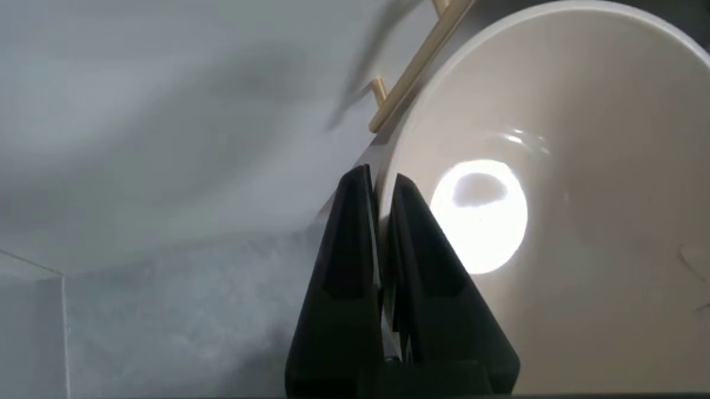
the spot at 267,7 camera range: 19.5 cm.
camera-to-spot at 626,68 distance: 13.8 cm.
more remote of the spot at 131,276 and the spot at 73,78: The spot at 131,276.
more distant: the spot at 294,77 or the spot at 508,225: The spot at 294,77.
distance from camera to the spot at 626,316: 15.7 cm.
